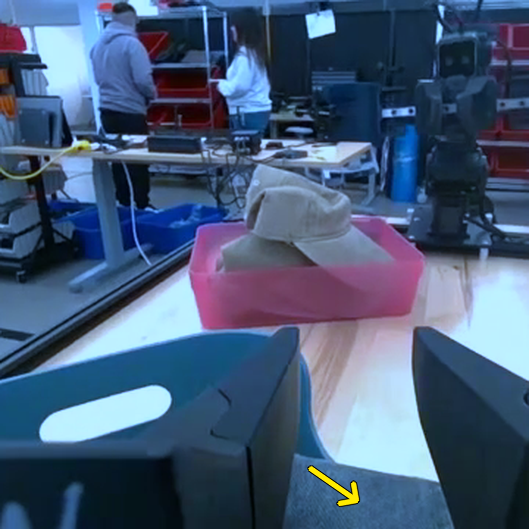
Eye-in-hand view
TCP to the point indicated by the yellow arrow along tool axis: 7 cm
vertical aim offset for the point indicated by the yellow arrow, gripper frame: 12 cm down
